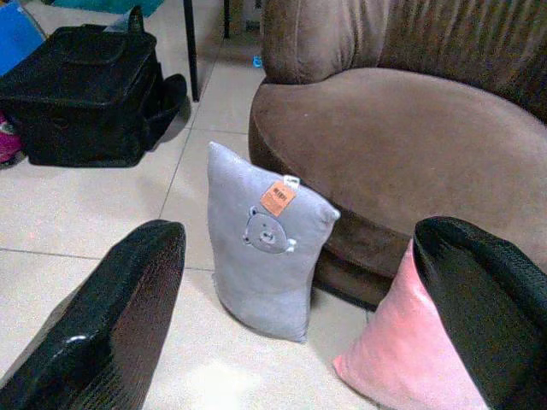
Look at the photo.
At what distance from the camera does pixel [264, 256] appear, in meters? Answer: 0.585 meters
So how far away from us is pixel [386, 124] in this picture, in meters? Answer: 0.656 meters
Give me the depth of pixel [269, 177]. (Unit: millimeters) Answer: 579 millimeters
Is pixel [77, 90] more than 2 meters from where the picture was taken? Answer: No
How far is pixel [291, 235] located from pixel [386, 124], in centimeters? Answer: 29.6 centimeters
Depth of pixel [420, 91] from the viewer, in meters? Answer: 0.785 meters
